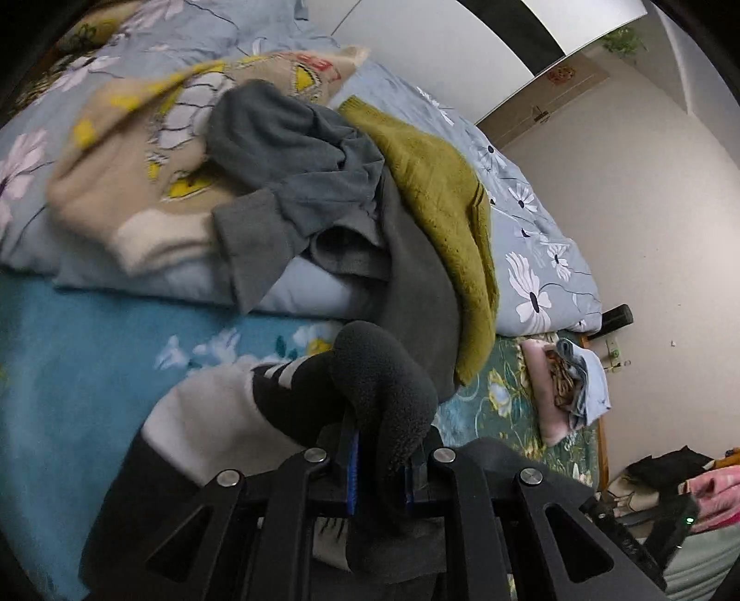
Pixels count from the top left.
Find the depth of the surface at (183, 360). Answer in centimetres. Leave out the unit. 22.1
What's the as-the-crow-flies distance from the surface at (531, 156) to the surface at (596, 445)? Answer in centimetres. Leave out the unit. 262.5
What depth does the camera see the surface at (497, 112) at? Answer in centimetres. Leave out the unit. 232.4
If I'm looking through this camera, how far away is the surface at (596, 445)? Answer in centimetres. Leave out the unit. 73.7
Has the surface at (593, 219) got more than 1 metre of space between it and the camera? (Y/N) Y
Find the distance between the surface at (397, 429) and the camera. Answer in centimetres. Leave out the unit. 8.5
